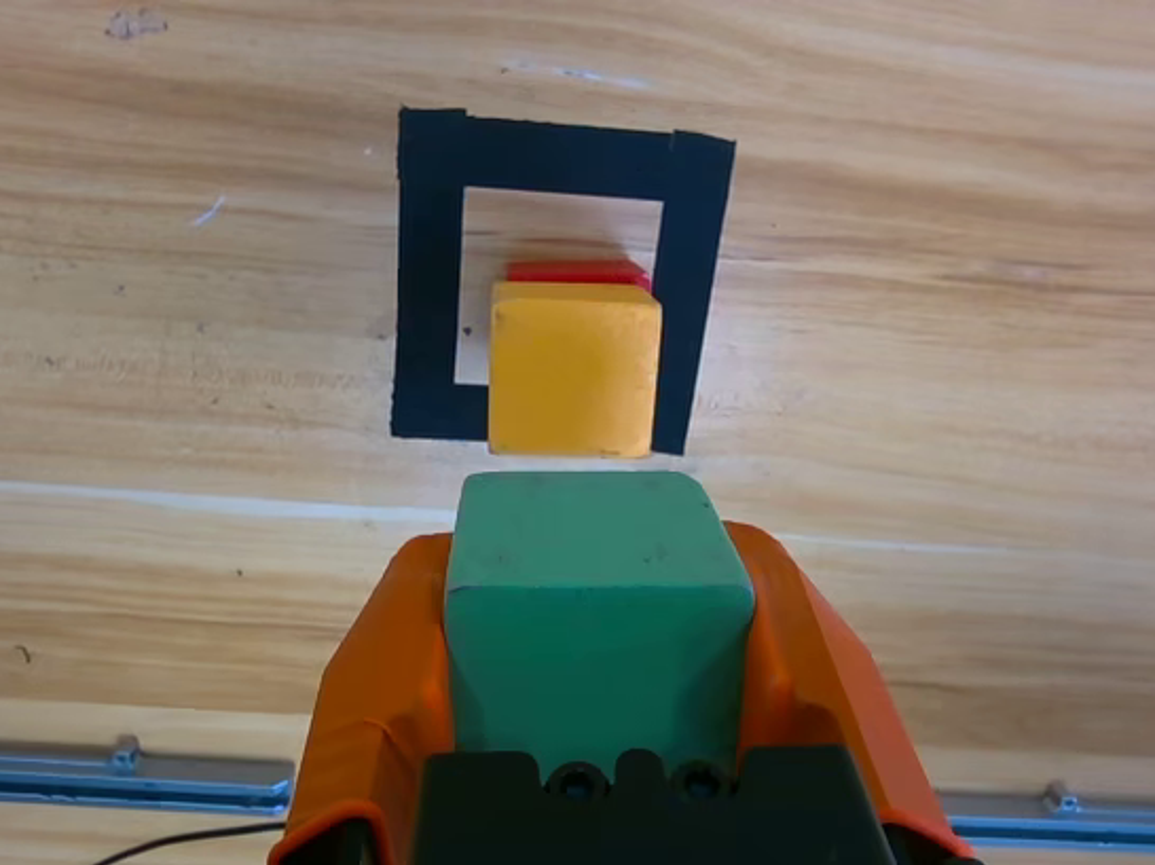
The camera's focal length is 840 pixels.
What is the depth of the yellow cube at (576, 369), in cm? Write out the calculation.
Real span ≈ 3.9 cm
Endpoints: (491, 367), (656, 371)
Span in the image = √((656 − 491)² + (371 − 367)²) = 165 px
Depth = focal length × real span / span in the image = 840 × 3.9 / 165 = 19.9 cm
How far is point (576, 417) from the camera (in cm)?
20.3
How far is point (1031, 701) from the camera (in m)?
0.340
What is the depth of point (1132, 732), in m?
0.348
